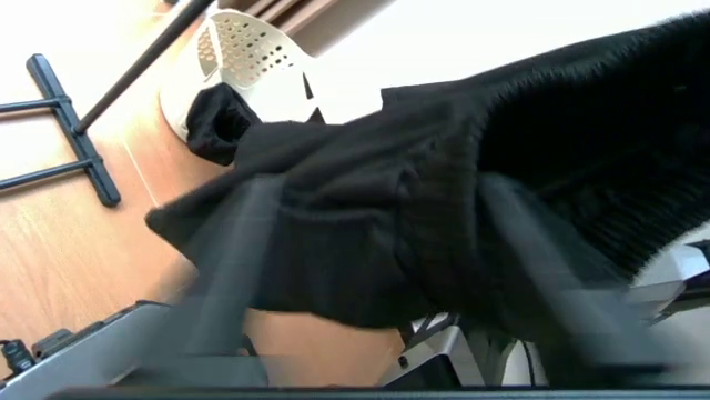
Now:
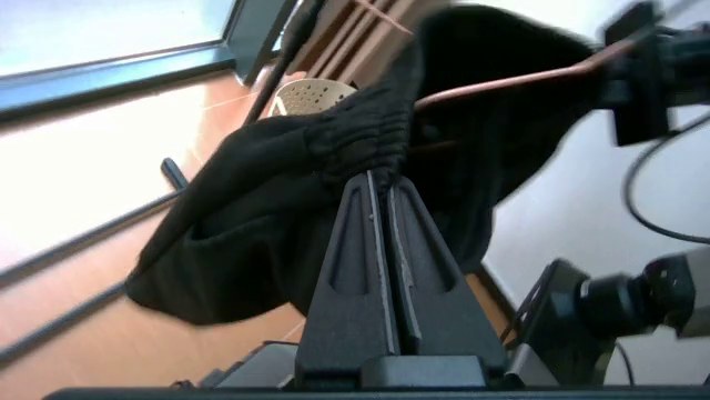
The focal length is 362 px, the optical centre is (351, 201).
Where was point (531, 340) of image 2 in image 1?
[462, 319]
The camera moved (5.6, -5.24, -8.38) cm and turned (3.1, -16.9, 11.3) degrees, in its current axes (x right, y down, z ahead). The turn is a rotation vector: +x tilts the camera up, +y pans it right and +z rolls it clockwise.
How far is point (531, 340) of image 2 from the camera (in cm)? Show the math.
In image 1: (462, 319)
Lens distortion: small
Corrected for the turn = (462, 319) rotated by (-3.1, 16.9, -11.3) degrees = (627, 322)
Shift in x = 627 - 531 = 96 px
Pixels from centre = 627 - 351 = 276 px
Depth = (focal length × move right - pixels from centre × move ahead) / shift = (362 × 5.6 - 276 × (-8.38)) / 96 = (2027.2 - (-2312.88)) / 96 = 4340.08 / 96 = 45.2 cm
